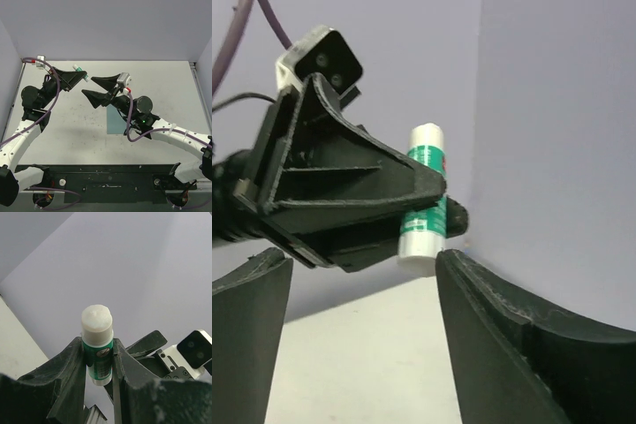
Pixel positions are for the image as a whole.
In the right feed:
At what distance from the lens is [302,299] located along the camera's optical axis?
0.736m

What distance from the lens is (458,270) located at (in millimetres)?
121

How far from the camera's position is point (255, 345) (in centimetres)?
10.3

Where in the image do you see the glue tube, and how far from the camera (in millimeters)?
(423,225), 158 millimeters

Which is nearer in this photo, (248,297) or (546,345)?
(546,345)

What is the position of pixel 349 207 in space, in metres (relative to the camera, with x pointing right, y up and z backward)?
(-0.033, 0.002, -0.165)

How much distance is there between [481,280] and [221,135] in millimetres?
560

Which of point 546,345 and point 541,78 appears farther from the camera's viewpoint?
point 541,78

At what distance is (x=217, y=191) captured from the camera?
0.713ft

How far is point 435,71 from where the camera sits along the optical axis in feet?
2.405

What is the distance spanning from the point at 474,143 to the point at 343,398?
22.06 inches

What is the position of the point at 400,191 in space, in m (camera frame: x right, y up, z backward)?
(-0.011, 0.009, -0.165)

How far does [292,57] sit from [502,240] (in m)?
0.672

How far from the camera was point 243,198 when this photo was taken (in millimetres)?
170

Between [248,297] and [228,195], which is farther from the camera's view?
[228,195]

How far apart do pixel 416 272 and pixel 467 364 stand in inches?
2.01

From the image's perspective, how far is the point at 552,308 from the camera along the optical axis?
0.307 ft

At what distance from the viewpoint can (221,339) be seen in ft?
0.261
